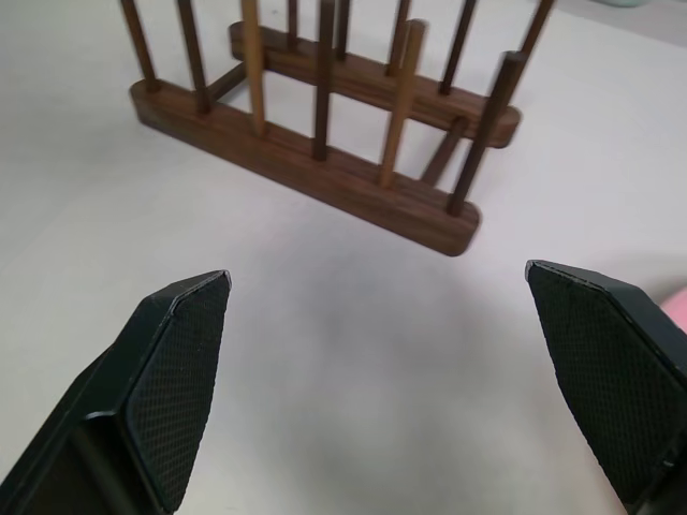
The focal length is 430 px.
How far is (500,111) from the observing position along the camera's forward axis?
0.163 metres

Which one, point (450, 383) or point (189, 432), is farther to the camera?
point (450, 383)

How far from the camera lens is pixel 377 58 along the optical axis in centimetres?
32.4

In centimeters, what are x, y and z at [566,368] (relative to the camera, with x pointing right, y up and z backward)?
(4.6, -2.3, -8.6)

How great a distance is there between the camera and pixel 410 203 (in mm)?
205

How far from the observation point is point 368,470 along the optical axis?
0.470 ft

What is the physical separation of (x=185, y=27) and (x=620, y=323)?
22.4 cm

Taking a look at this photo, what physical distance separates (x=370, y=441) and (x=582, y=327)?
0.304 ft

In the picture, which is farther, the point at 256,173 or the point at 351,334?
the point at 256,173

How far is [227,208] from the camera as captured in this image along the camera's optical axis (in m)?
0.216

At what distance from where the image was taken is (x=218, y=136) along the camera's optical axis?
23.0cm

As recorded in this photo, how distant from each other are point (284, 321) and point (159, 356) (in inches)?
4.39

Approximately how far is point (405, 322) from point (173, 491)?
126 mm

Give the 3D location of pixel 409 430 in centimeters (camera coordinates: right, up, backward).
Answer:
(2.5, -6.2, -15.2)

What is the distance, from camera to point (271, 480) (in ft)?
0.453

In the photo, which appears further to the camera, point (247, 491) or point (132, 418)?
point (247, 491)

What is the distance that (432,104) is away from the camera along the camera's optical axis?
27.3 centimetres

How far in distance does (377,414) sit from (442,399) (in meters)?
0.026

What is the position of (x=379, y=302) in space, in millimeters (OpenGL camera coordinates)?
(18, -20, -186)

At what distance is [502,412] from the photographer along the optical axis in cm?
15.5

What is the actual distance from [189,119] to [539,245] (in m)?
0.198

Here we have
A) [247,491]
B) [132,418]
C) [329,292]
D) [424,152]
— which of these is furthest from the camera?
[424,152]

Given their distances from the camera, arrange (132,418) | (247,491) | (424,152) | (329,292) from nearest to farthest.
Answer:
1. (132,418)
2. (247,491)
3. (329,292)
4. (424,152)
